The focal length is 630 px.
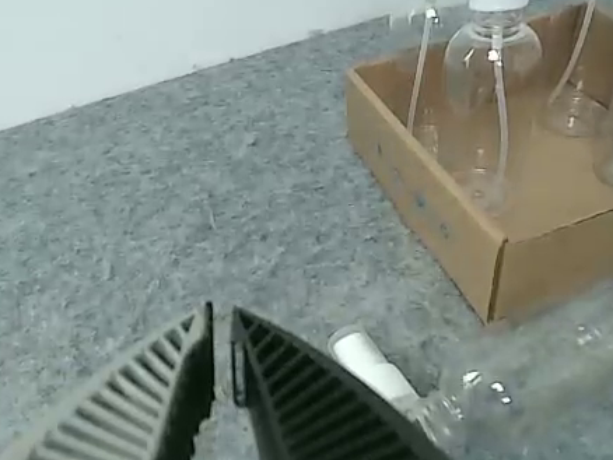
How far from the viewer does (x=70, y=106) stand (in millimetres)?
401

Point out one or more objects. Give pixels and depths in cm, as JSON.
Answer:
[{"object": "cardboard box", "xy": [428, 210], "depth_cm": 25.4}]

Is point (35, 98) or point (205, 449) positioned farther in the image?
point (35, 98)

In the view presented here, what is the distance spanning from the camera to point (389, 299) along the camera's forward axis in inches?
9.99

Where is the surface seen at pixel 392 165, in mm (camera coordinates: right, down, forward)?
(37, -28, 275)

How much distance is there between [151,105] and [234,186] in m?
0.10

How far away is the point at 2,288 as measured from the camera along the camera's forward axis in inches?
11.07

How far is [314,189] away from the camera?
0.989 ft

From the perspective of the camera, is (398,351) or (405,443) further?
(398,351)

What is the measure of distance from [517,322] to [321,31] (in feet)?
0.87

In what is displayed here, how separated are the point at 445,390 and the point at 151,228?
5.96 inches

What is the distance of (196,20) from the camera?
1.349 feet

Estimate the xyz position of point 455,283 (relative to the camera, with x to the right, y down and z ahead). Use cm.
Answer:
(5.9, 2.1, 25.2)

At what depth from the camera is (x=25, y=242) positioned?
29.9 centimetres

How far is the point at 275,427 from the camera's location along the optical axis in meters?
0.10

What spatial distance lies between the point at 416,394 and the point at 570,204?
12.0 centimetres

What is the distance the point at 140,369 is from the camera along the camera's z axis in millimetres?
106

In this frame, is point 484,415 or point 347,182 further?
point 347,182
